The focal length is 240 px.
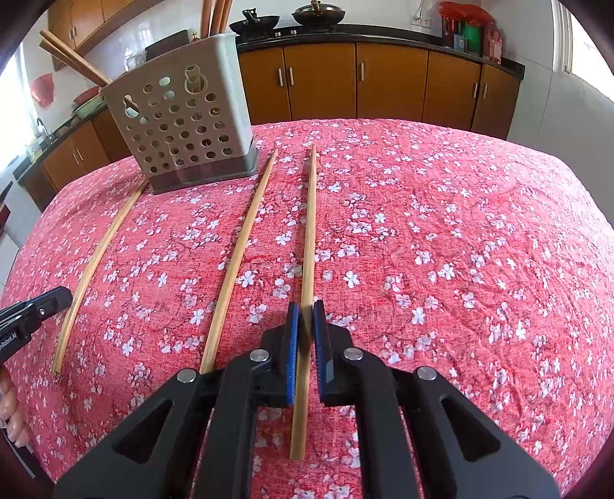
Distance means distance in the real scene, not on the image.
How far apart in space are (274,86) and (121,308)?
136.1 cm

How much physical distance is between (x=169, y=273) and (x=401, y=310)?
162 millimetres

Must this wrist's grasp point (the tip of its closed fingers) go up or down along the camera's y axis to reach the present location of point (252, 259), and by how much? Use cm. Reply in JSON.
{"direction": "up", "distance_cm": 3.0}

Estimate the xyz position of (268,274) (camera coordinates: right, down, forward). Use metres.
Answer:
(-0.025, 0.016, 0.152)

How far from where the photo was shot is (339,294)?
13.9 cm

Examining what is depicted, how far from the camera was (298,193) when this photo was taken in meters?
0.202

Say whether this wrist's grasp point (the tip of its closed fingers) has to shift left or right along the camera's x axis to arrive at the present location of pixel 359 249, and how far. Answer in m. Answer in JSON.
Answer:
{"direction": "right", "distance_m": 0.035}

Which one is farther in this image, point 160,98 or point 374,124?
point 374,124

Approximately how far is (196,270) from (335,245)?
0.329 ft

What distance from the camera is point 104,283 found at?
15.6 cm

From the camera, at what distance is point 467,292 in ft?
0.424

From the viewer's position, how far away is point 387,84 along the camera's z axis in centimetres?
105.0

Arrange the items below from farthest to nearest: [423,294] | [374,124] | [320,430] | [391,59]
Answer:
[391,59]
[374,124]
[423,294]
[320,430]

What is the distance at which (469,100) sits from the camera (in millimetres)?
1011

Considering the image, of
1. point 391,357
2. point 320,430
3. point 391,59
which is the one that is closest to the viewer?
point 320,430

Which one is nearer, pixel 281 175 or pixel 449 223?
pixel 449 223

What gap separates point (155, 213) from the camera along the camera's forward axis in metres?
0.205

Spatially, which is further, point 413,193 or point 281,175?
point 281,175

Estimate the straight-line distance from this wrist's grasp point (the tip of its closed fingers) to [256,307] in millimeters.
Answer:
32

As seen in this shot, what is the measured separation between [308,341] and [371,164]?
0.615ft

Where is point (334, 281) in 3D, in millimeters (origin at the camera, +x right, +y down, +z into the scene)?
(17, 20, 145)

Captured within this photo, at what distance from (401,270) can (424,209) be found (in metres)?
0.071

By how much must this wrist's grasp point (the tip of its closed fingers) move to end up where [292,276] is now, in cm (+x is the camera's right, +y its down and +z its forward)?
(-1.0, -2.0, 2.1)

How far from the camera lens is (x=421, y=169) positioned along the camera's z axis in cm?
21.9

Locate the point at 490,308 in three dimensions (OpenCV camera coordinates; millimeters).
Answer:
(120, 39, 117)

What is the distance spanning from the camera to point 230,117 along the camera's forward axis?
18.0 cm

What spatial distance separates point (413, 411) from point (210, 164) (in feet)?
0.818
